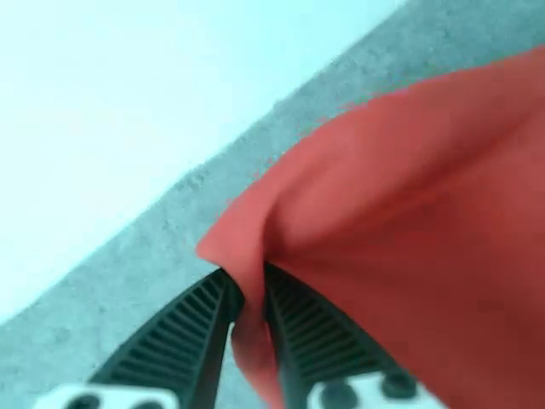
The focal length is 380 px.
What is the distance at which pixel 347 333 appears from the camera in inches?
3.69

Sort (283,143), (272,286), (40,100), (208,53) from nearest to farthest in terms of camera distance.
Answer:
(272,286) < (40,100) < (208,53) < (283,143)

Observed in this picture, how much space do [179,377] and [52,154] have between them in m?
0.252

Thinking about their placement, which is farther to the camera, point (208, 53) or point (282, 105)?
point (282, 105)

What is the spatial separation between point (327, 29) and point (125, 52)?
0.146m

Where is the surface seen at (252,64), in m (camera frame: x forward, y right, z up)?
(0.293, -0.014, 0.107)

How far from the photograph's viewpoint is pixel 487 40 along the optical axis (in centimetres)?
25.3

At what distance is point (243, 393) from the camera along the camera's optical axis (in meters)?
0.265

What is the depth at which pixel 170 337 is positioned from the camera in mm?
94

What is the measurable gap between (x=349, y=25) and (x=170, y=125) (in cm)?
15.7

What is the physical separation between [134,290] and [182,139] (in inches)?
5.48

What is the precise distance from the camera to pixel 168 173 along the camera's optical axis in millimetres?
338

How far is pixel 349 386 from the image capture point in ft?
0.244

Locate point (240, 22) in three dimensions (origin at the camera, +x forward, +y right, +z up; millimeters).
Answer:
(268, -21, 127)

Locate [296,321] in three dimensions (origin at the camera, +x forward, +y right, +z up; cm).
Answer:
(10.1, 0.7, -3.1)

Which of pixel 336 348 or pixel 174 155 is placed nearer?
pixel 336 348

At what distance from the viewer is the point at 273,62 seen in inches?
11.69

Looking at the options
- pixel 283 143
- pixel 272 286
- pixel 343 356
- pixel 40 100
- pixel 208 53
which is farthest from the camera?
pixel 283 143

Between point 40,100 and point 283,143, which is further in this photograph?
point 283,143

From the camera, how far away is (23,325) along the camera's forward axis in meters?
0.396

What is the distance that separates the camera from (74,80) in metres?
0.244

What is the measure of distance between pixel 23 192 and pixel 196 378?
11.00 inches

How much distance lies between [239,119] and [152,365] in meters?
0.258
